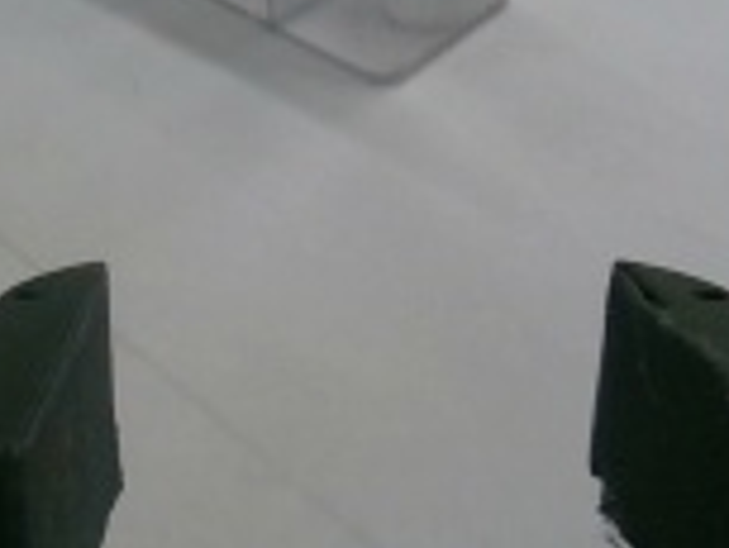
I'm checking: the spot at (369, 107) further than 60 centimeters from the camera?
no

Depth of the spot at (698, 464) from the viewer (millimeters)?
approx. 88 millimeters

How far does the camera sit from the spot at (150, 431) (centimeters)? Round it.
approx. 20 centimeters

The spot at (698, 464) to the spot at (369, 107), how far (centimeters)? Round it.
approx. 20 centimeters

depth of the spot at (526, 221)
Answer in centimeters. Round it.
approx. 25 centimeters

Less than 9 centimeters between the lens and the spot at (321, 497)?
no

